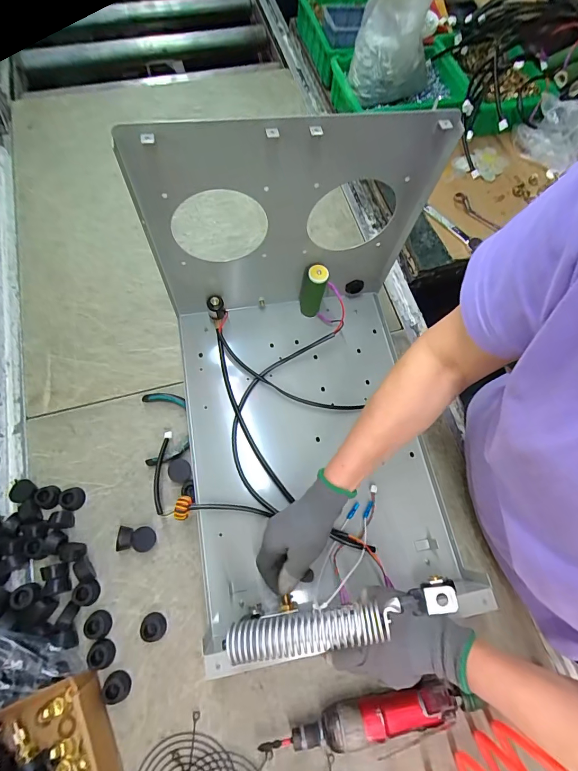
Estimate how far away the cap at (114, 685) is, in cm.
43.0
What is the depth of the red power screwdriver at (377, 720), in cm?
41.9
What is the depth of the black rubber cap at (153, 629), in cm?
45.4
